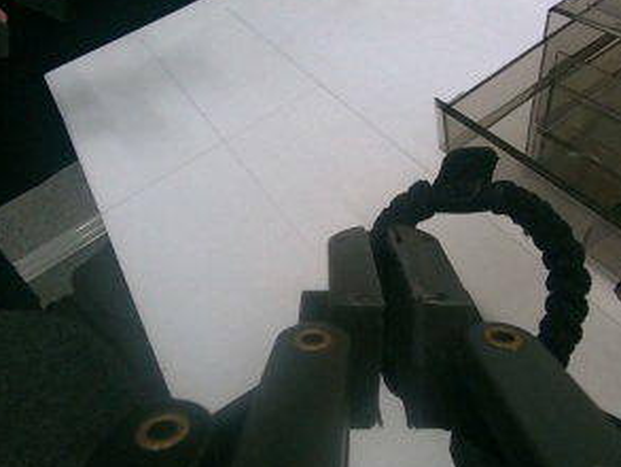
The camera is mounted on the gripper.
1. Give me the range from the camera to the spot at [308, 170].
12.7 in
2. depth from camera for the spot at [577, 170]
9.3 in
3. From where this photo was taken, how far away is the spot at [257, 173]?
13.1 in
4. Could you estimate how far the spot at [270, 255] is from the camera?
11.3 in
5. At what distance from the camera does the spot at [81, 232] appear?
50.3 in
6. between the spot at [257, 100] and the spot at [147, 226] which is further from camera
the spot at [257, 100]
